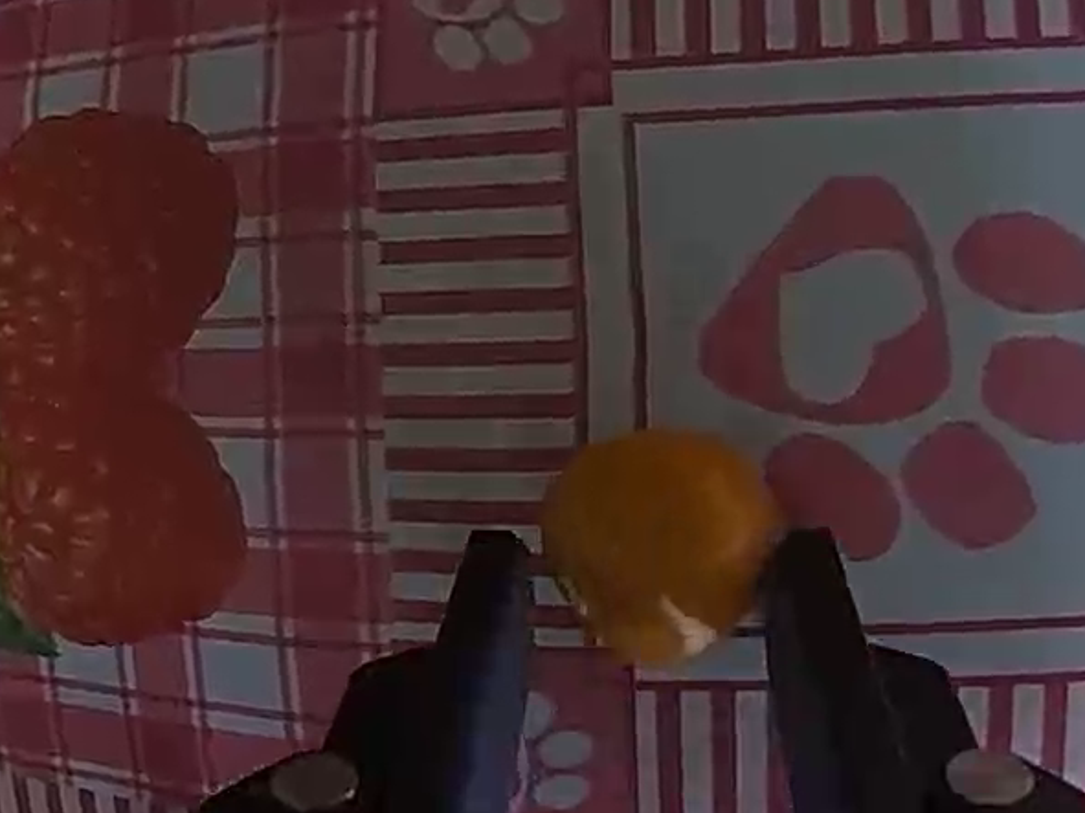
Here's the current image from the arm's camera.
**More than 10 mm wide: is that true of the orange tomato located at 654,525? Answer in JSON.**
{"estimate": true}

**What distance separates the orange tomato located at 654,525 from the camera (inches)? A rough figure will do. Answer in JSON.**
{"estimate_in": 4}

